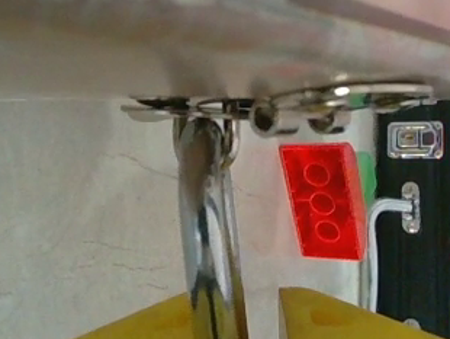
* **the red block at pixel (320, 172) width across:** 3.5 cm.
